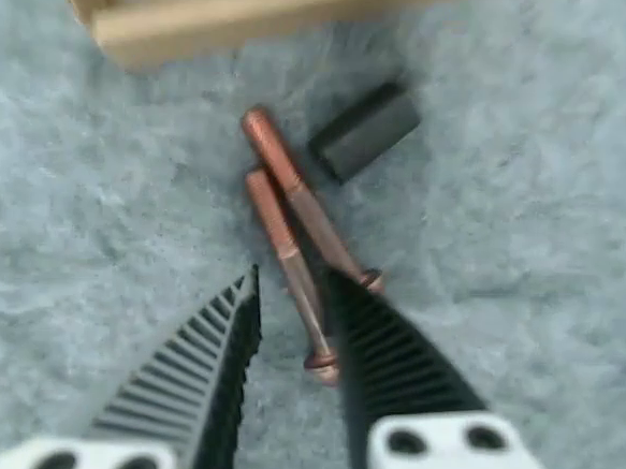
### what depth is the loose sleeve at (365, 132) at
Somewhere near 14.0 cm.

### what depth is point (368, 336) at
Somewhere near 10.3 cm.

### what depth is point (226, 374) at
Somewhere near 9.5 cm.

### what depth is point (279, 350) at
Somewhere near 15.5 cm.

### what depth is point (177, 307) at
Somewhere near 14.7 cm.

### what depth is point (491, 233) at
Somewhere near 15.6 cm.

